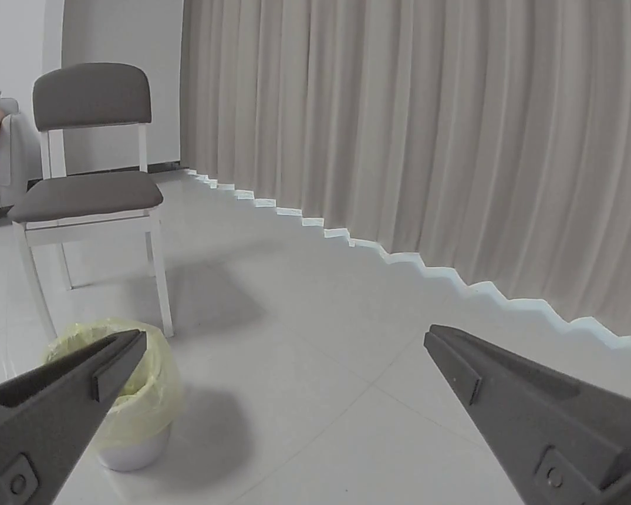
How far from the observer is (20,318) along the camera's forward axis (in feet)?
2.49

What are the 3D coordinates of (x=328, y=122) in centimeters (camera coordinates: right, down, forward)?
(7.9, -68.7, 153.0)

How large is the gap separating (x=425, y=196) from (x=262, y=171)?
3.610ft

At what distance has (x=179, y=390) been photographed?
0.52 metres

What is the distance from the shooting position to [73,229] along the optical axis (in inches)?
23.10

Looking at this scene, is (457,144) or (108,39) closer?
(457,144)

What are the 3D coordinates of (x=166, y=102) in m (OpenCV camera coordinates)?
(-1.362, -1.330, 2.339)

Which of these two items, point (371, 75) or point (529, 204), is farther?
point (371, 75)

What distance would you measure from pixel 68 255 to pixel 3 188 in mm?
674

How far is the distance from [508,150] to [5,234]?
241.5cm

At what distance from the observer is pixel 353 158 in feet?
4.91

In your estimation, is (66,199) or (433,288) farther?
(433,288)

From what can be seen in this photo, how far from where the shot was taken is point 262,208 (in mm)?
1977

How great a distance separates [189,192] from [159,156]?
0.74m

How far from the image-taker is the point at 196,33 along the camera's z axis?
1.99 metres

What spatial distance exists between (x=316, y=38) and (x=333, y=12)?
16.7 centimetres

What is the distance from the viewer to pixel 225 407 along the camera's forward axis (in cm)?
69.4

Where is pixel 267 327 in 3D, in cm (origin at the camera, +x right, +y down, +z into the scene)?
(-14.6, 24.1, 96.7)

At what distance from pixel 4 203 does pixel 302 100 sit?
185.2cm

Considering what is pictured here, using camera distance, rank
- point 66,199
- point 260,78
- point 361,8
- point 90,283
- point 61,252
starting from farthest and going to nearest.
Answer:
point 260,78 → point 361,8 → point 90,283 → point 61,252 → point 66,199

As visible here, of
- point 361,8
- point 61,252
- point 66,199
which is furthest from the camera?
point 361,8

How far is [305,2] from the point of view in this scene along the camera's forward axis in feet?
4.41

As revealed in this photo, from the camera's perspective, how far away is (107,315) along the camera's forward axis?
883 mm
